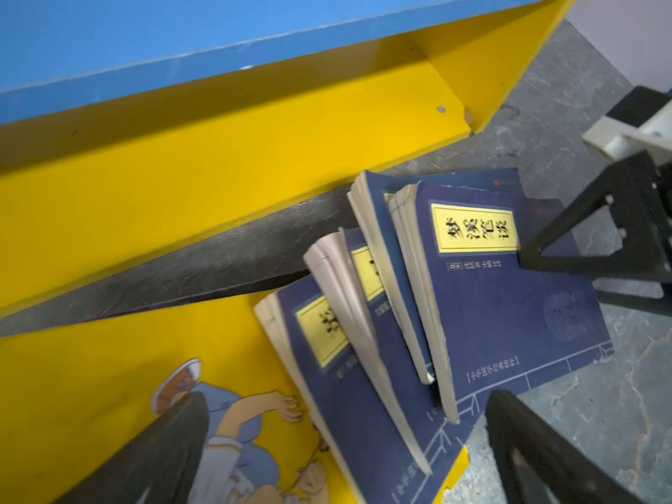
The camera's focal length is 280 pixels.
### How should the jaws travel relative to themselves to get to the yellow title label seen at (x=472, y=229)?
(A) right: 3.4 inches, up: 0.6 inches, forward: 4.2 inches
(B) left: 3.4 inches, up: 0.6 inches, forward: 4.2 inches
A

